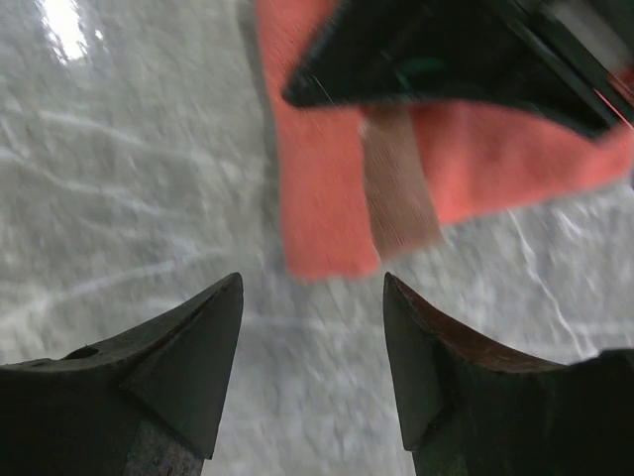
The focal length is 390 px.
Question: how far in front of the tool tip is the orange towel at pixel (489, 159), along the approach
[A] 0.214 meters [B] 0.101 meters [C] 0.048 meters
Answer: [B] 0.101 meters

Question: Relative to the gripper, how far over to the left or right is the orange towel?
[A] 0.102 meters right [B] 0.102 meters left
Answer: [A] 0.102 meters right

